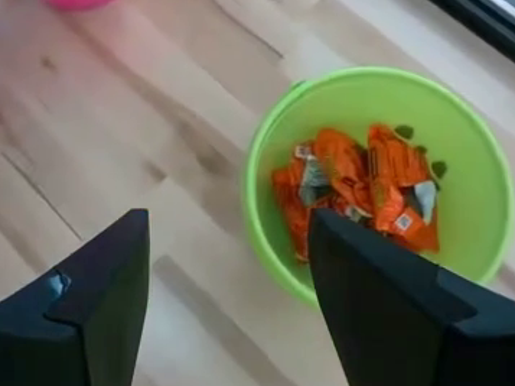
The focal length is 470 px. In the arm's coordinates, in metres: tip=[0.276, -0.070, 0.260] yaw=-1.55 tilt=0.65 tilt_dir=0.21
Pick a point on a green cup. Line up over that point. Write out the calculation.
Green cup: at (361, 97)
Going straight down, the gripper lands at: (256, 270)
Gap right in the picture ≈ 0.071 m
Gap up in the picture ≈ 0.106 m
Picture right, in the arm's axes = (cos(yaw), sin(yaw)) = (cos(-1.55), sin(-1.55)) = (0.021, -1.000)
Picture up, in the arm's axes = (-sin(yaw), cos(yaw)) = (1.000, 0.021)
Move = gap right × picture right + gap up × picture up = 0.071 × (0.021, -1.000) + 0.106 × (1.000, 0.021) = (0.107, -0.069) m
New position = tip + move = (0.276, -0.070) + (0.107, -0.069) = (0.383, -0.139) m
Length of the move = √(0.107² + (-0.069)²) = 0.127 m
Lined up before the move (within 0.02 m)? 0.127 ≥ 0.02, so no
